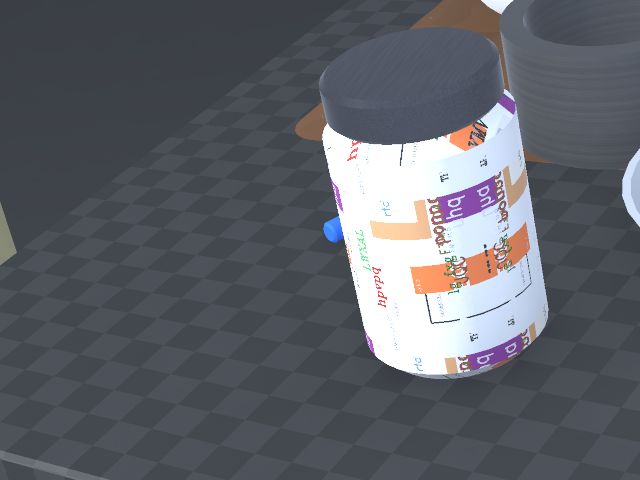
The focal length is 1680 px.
Input: Is pixel (534, 183) more in the foreground than the jar at (434, 201)? Yes or no?
Output: no
Input: Is pixel (361, 236) more in the foreground than pixel (191, 198)? Yes or no?
Output: yes
Input: Is pixel (382, 179) more in the foreground than pixel (198, 58)? Yes or no?
Output: yes
Input: Please tell me the depth of pixel (456, 462) as seen from the camera.
Output: 50.8 cm
Input: How far into the scene is pixel (357, 146), counting from the camera?
Output: 51.3 cm
